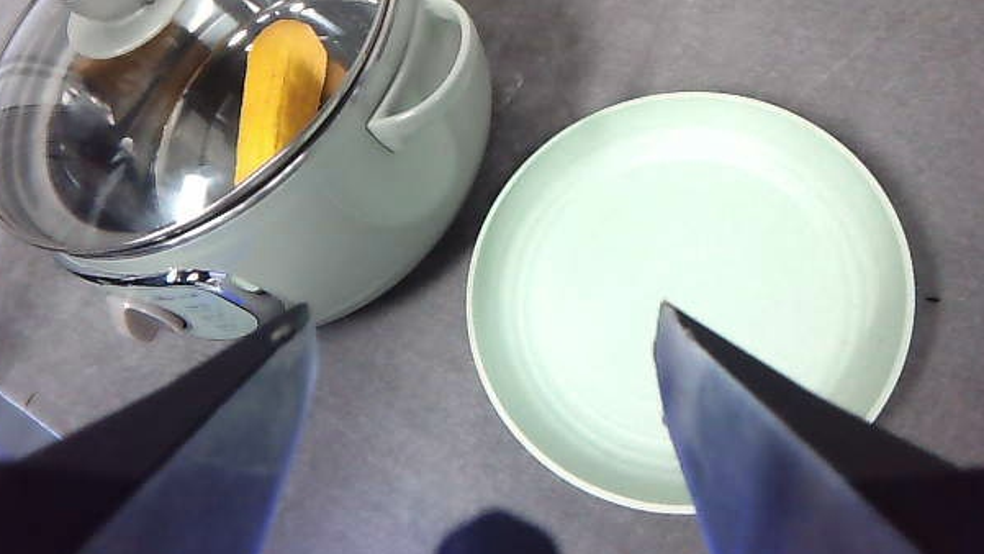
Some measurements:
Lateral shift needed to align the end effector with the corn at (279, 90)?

Something like 0.114 meters to the left.

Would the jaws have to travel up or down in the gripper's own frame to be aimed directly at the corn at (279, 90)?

In gripper coordinates, pointing straight at the corn at (279, 90) requires the gripper to move down.

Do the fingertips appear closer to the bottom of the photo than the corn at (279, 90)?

Yes.

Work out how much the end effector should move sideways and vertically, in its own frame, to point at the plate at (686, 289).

You'd move 0.099 meters to the right and 0.108 meters down.

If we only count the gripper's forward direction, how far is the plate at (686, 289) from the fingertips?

0.202 meters along the approach axis.

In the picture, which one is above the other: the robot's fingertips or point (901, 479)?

The robot's fingertips appear above point (901, 479) in the picture.

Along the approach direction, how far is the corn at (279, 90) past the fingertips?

Approx. 0.284 meters.

